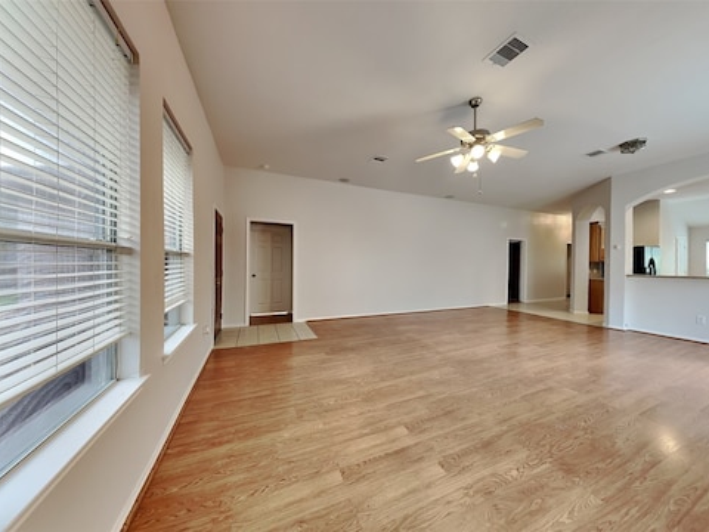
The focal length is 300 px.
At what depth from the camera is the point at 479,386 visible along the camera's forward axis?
2745mm

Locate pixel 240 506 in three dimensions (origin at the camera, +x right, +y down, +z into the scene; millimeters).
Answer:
(-540, 1142, 1449)

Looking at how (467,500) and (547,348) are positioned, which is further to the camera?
(547,348)

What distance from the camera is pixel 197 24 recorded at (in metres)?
2.13

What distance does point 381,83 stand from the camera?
270 cm

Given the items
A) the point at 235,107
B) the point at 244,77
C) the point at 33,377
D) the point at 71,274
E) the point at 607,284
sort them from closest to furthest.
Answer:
1. the point at 33,377
2. the point at 71,274
3. the point at 244,77
4. the point at 235,107
5. the point at 607,284

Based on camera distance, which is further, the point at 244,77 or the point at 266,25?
the point at 244,77

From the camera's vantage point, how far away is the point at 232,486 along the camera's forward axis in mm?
1568

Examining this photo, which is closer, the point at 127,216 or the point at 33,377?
the point at 33,377

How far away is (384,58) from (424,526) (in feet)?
9.84

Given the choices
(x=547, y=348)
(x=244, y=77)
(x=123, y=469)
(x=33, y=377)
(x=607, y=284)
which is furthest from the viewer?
(x=607, y=284)

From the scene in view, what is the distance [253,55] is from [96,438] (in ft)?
8.66

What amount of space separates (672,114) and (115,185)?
198 inches

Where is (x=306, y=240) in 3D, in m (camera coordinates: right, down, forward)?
(-0.89, -0.48, 5.70)

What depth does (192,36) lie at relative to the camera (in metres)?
2.23

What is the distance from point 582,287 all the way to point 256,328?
6.99m

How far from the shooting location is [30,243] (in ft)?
3.11

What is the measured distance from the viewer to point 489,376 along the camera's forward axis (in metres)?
2.99

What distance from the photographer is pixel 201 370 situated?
3163 mm

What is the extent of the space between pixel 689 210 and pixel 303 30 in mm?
9973

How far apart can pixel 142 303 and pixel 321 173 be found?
4.20 meters

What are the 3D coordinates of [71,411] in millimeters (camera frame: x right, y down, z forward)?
(-1088, 563, 1201)

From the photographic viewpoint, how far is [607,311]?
5.25 metres
